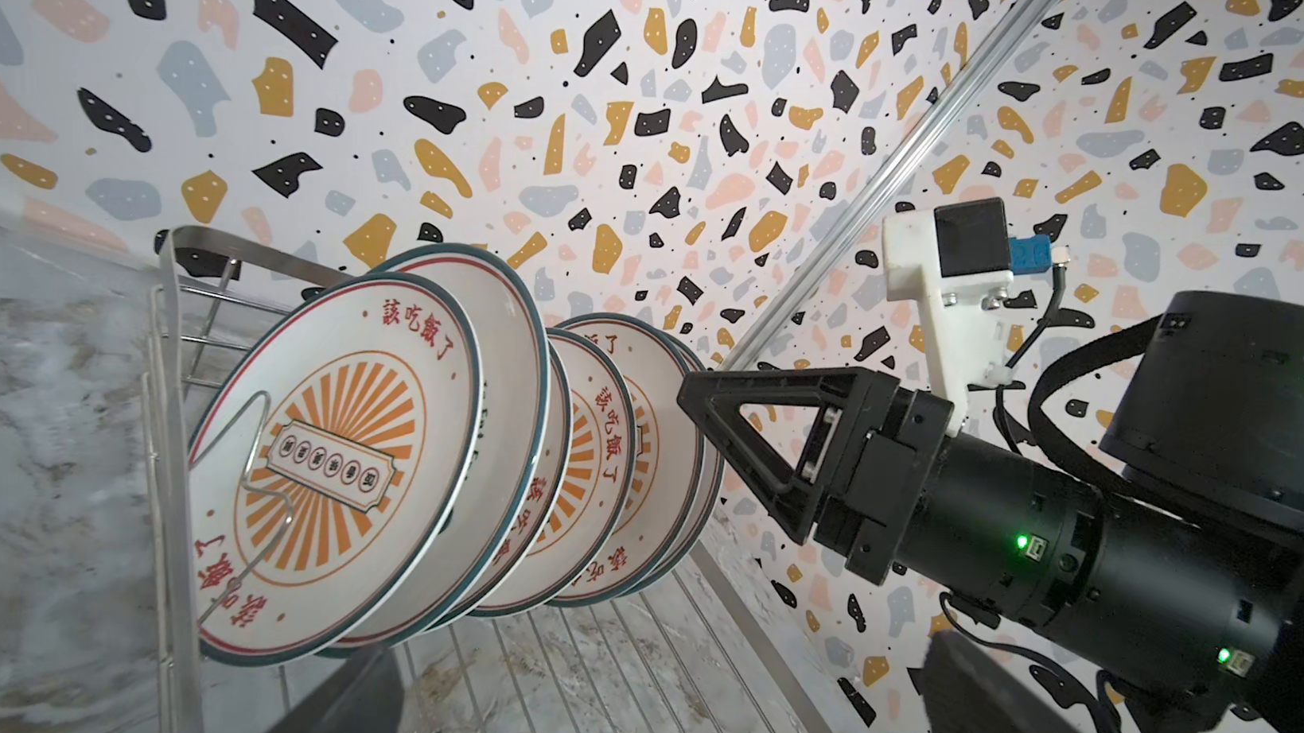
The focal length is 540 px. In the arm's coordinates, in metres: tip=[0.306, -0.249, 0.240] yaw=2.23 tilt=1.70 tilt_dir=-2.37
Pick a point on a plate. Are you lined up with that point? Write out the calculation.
Plate: pixel (360, 387)
Going straight down, the gripper lands: below the image
Offset right in the image ~ -0.114 m
Offset up in the image ~ 0.189 m
Image right, in the arm's axes = (cos(yaw), sin(yaw)) = (cos(2.23), sin(2.23)) = (-0.612, 0.790)
Image up, in the arm's axes = (-sin(yaw), cos(yaw)) = (-0.790, -0.612)
Move = offset right * image right + offset up * image up = -0.114 * (-0.612, 0.790) + 0.189 * (-0.790, -0.612) = (-0.080, -0.206) m
New position = tip + move = (0.306, -0.249) + (-0.080, -0.206) = (0.226, -0.455) m
Distance to move = sqrt((-0.080)**2 + (-0.206)**2) = 0.221 m
Lined up (within 0.02 m)? 0.221 >= 0.02, so no
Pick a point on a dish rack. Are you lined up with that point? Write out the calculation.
Dish rack: pixel (635, 705)
Going straight down, the gripper lands: below the image
Offset right in the image ~ 0.150 m
Offset up in the image ~ 0.241 m
Image right, in the arm's axes = (cos(yaw), sin(yaw)) = (cos(2.23), sin(2.23)) = (-0.612, 0.790)
Image up, in the arm's axes = (-sin(yaw), cos(yaw)) = (-0.790, -0.612)
Move = offset right * image right + offset up * image up = 0.150 * (-0.612, 0.790) + 0.241 * (-0.790, -0.612) = (-0.282, -0.029) m
New position = tip + move = (0.306, -0.249) + (-0.282, -0.029) = (0.024, -0.278) m
Distance to move = sqrt((-0.282)**2 + (-0.029)**2) = 0.283 m
Lined up (within 0.02 m)? 0.283 >= 0.02, so no
